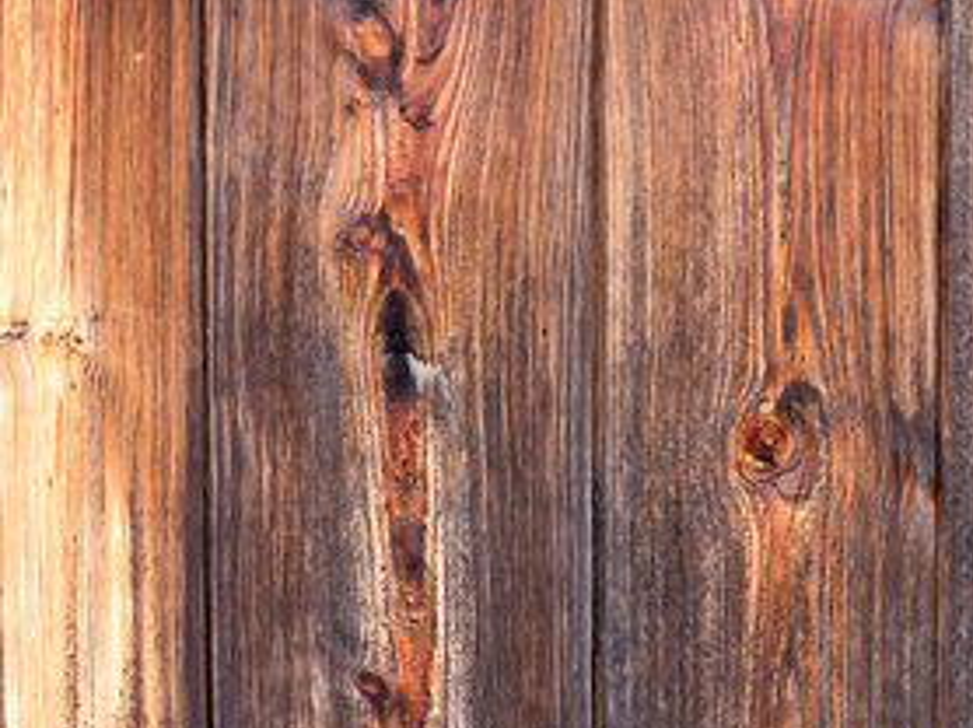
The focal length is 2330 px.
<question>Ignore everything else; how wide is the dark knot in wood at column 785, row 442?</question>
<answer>3.5 centimeters</answer>
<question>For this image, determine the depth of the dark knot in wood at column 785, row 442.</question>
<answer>98.6 centimeters</answer>
